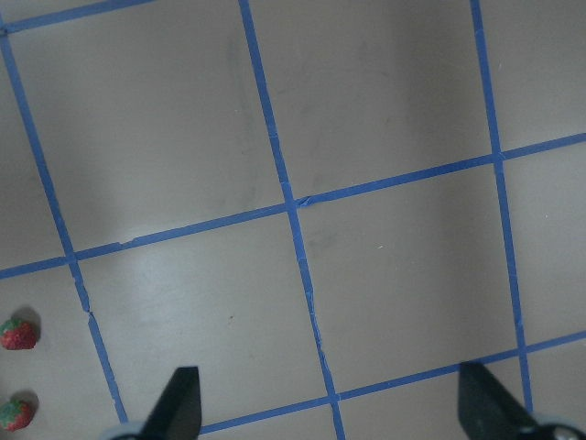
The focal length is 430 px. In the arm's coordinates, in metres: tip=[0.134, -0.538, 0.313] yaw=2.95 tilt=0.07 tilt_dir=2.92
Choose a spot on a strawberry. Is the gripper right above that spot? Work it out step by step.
Strawberry: pixel (16, 332)
Where the gripper would land: (288, 243)
Error right in the image ≈ -0.287 m
Error up in the image ≈ -0.079 m
Image right, in the arm's axes = (cos(yaw), sin(yaw)) = (cos(2.95), sin(2.95)) = (-0.982, 0.190)
Image up, in the arm's axes = (-sin(yaw), cos(yaw)) = (-0.190, -0.982)
Move = error right × image right + error up × image up = -0.287 × (-0.982, 0.190) + (-0.079) × (-0.190, -0.982) = (0.297, 0.023) m
Target = tip + move = (0.134, -0.538) + (0.297, 0.023) = (0.431, -0.515) m
Length of the move = √(0.297² + 0.023²) = 0.298 m
Lined up (within 0.02 m)? 0.298 ≥ 0.02, so no
